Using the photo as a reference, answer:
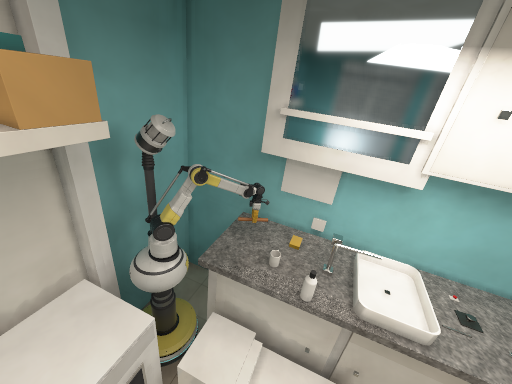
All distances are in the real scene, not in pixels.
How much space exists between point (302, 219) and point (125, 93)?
148.2 centimetres

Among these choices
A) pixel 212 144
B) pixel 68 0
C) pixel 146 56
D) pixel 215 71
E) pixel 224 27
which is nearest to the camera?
pixel 68 0

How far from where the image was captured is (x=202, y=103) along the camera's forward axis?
1.765 metres

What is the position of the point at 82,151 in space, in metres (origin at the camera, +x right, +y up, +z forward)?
(-0.803, 0.188, 1.033)

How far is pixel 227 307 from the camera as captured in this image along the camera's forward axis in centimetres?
159.9

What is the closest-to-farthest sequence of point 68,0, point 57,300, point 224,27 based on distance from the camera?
point 68,0, point 57,300, point 224,27

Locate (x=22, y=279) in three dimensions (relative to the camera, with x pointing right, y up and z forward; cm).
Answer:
(-108.6, -40.7, 103.8)

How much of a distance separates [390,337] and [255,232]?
3.270 ft

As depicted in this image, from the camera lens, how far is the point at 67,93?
648 mm

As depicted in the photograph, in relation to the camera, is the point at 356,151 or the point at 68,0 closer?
the point at 68,0

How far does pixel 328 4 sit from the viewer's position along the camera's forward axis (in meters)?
1.148

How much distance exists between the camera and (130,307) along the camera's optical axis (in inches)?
44.50

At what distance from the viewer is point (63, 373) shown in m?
0.863

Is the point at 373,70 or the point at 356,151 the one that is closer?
the point at 373,70

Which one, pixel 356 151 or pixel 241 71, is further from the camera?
pixel 241 71

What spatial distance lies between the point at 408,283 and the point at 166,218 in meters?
1.539

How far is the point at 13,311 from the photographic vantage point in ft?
3.412

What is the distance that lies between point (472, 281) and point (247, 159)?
5.818 feet

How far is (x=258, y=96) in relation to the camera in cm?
157.9

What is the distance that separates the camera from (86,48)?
106.6cm

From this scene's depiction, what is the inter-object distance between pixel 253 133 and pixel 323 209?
78.9 cm

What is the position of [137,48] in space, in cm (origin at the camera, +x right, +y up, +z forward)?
(-69.1, 83.6, 130.0)

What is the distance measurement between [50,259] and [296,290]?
51.13 inches
